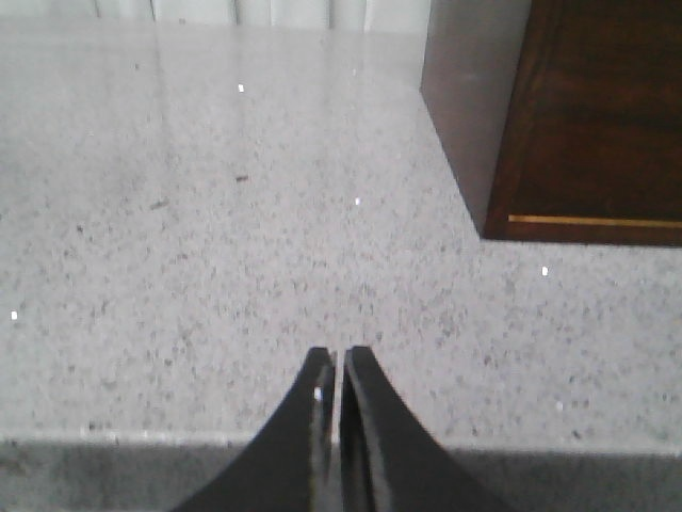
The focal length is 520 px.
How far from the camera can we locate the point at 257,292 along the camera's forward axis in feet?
0.741

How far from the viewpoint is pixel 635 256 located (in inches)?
10.26

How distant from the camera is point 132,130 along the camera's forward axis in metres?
0.375

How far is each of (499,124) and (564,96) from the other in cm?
2.9

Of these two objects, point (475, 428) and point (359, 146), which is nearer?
point (475, 428)

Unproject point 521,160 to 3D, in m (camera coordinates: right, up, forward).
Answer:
(0.083, 0.034, 0.244)

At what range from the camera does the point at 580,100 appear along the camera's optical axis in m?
0.229

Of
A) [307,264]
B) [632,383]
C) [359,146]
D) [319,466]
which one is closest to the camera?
[319,466]

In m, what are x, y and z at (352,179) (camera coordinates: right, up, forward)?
(0.007, 0.034, 0.323)

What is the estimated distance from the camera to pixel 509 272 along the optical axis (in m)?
0.245

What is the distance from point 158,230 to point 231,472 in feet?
0.704

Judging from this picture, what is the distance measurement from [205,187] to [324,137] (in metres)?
0.108

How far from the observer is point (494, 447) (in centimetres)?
16.7

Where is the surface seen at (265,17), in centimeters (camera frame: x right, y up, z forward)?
(-9.8, 28.1, 68.6)

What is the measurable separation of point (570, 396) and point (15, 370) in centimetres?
19.4

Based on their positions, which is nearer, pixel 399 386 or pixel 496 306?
pixel 399 386

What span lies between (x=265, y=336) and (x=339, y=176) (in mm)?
147

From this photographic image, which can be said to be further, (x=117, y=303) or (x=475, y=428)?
(x=117, y=303)

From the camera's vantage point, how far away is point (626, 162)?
0.244m

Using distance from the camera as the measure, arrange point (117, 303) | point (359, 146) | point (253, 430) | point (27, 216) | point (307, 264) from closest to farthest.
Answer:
point (253, 430) → point (117, 303) → point (307, 264) → point (27, 216) → point (359, 146)

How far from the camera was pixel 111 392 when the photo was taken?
0.179m

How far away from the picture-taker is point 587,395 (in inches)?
7.31

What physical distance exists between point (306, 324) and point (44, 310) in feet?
0.344
